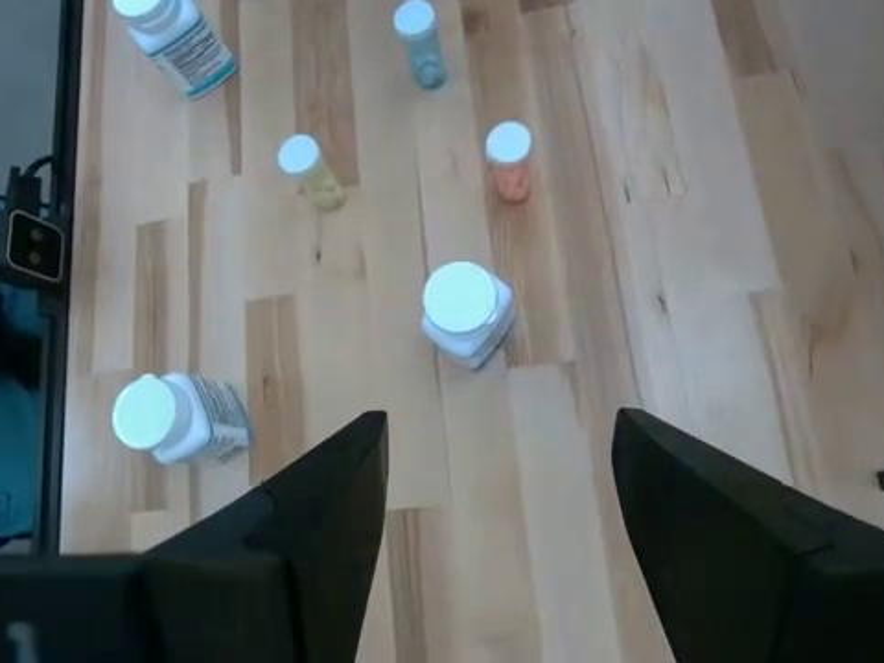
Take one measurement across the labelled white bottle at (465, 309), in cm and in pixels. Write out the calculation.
Actual size ≈ 4.9 cm
Endpoints: (439, 346), (490, 275)
Size in pixels = √((490 − 439)² + (346 − 275)²) = 87 px
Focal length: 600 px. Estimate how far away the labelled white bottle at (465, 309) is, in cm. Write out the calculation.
Distance = focal length × actual size ÷ size in pixels = 600 × 4.9 ÷ 87 = 33.8 cm
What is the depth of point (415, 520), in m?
0.371
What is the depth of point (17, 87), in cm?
52.1
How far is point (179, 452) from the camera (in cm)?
34.0
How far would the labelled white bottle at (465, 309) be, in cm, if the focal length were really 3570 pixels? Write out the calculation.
Distance = focal length × actual size ÷ size in pixels = 3570 × 4.9 ÷ 87 = 201.1 cm
